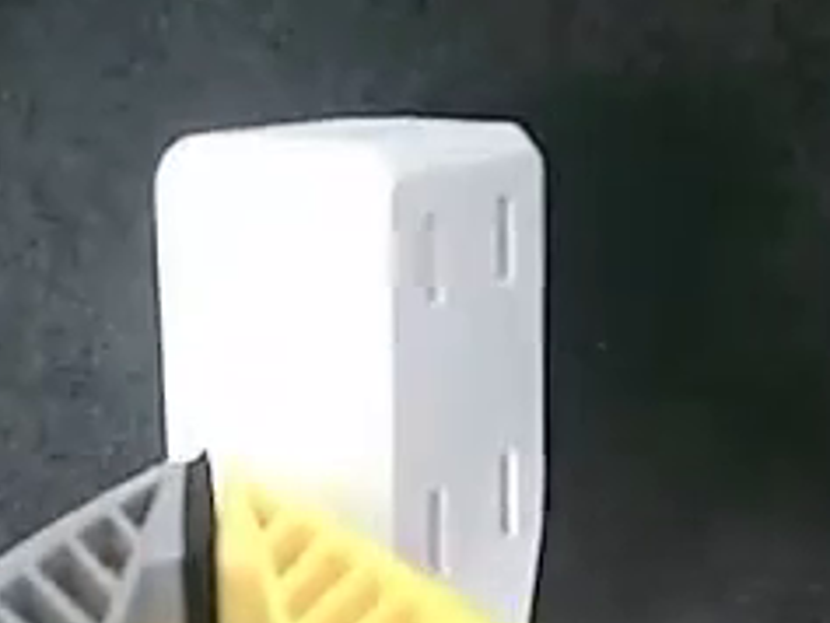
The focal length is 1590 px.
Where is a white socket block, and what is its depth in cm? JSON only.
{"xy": [348, 260], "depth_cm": 12.0}
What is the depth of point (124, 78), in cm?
16.1
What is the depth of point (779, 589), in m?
0.136
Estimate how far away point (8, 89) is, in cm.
16.6
